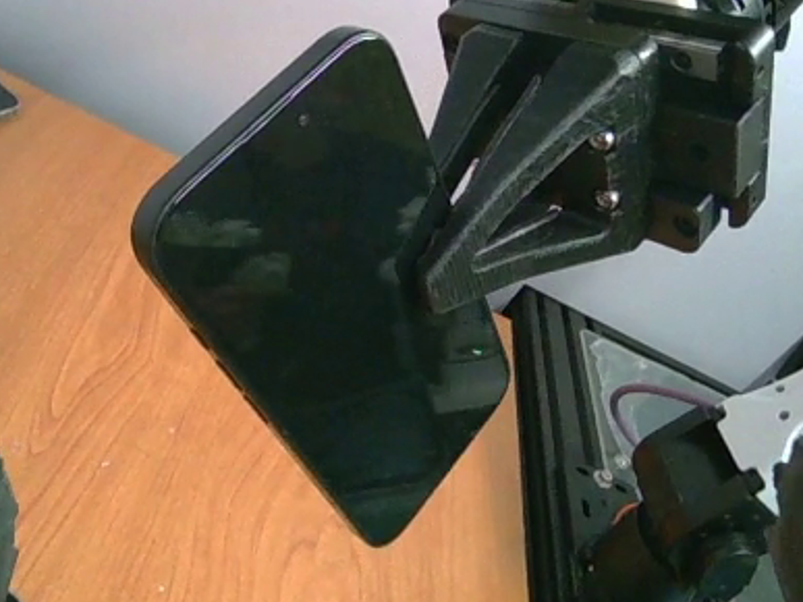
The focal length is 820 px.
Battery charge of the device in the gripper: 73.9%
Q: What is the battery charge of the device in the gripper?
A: The device's battery charge is 73.9%.
Q: I need to line up with the phone at column 322, row 275. How far sideways? Answer in a sentence.
A: The horizontal offset in the image from the tool tip to the phone at column 322, row 275 is 1.5 centimeters to the left.
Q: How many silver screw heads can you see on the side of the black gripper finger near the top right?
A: Two screw heads.
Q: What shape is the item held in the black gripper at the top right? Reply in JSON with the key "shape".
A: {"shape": "rectangle with rounded corners"}
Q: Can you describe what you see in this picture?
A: A black robotic gripper holds a dark phone-like device with a glossy screen above a wooden surface, with a black metal frame and other robot parts at the lower right.
